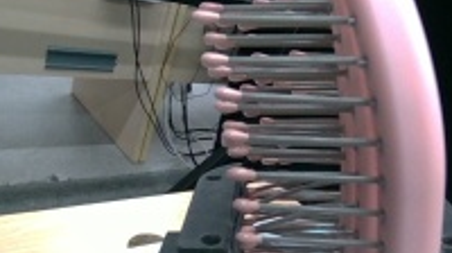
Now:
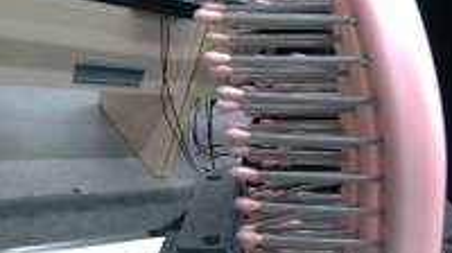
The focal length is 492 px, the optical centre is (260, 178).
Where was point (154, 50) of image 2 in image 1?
[126, 34]
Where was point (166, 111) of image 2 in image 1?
[141, 97]
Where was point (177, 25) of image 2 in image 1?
[147, 9]
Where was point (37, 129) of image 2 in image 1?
[11, 119]
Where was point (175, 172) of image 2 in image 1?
[152, 157]
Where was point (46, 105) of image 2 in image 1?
[18, 95]
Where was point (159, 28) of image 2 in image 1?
[129, 11]
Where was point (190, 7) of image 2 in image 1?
out of view
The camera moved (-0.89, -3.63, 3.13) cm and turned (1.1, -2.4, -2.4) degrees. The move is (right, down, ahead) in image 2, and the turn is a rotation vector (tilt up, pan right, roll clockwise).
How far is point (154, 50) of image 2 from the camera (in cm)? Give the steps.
Same point in image 1: (126, 34)
Lens distortion: small
Corrected for the turn = (126, 34) rotated by (-1.1, 2.4, 2.4) degrees = (154, 41)
Shift in y = 41 - 50 = -9 px, too small to triangulate
Depth ≈ 149.6 cm
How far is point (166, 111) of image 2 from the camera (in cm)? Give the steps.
Same point in image 1: (141, 97)
Lens distortion: small
Corrected for the turn = (141, 97) rotated by (-1.1, 2.4, 2.4) degrees = (166, 103)
Shift in y = 103 - 111 = -8 px, too small to triangulate
Depth ≈ 165.5 cm
